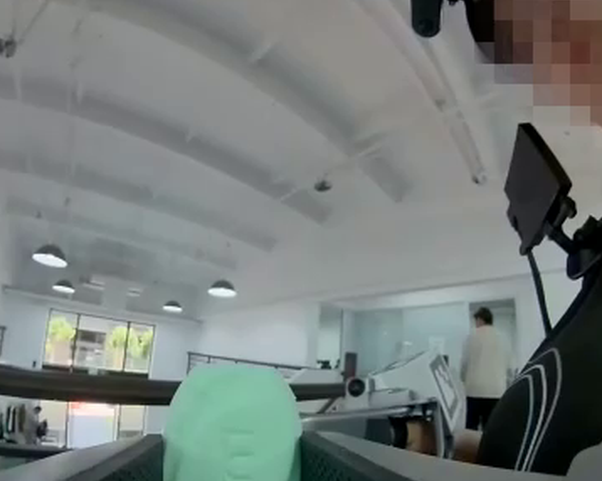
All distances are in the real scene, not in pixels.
Tell me how far it is between the spot at x=36, y=113 and the spot at x=357, y=246.

Approximately 5.33 m.

What is the distance between the spot at x=306, y=313 and the spot at x=209, y=325, measured point to point?

Approximately 3.50 m.

In terms of distance to the camera, which is greater: the spot at x=36, y=113 or the spot at x=209, y=325?

The spot at x=209, y=325.

How far is the spot at x=27, y=362 away from the spot at x=269, y=219?

Approximately 7.49 m.

Which is the far one, the spot at x=111, y=328 or the spot at x=357, y=246?

The spot at x=111, y=328.

